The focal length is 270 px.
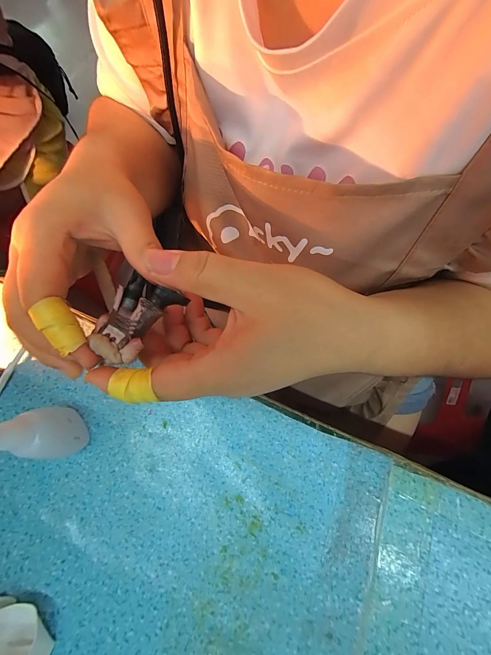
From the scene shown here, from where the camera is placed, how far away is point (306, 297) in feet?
0.402

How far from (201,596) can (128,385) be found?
0.151m

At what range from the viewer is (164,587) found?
0.171 m

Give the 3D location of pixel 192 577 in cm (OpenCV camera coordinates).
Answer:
(-3.4, 16.1, 17.3)

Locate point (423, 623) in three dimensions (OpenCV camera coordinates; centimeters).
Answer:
(10.9, 18.2, 16.4)

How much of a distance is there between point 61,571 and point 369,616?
197 mm

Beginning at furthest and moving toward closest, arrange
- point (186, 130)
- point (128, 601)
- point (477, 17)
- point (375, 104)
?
point (186, 130) > point (128, 601) > point (375, 104) > point (477, 17)

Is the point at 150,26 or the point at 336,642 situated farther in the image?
the point at 150,26

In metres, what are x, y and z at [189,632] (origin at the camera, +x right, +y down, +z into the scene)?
(-0.034, 0.187, 0.163)

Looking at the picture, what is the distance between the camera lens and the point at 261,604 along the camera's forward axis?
6.62 inches

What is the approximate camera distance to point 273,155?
194mm

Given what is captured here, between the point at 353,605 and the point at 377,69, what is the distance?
30.1cm

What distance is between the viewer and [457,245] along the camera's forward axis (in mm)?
170

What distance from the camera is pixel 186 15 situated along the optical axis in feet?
0.569

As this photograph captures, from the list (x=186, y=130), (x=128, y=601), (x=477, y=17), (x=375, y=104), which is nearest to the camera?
(x=477, y=17)

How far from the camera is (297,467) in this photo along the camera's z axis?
0.637 feet

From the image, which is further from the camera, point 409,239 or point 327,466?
point 327,466

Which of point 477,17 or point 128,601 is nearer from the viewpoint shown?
point 477,17

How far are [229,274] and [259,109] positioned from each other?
5.24 inches

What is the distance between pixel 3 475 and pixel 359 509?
0.250 meters

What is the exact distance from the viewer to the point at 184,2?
16.9 centimetres

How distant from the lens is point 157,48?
0.647 feet

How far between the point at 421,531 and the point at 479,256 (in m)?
0.182
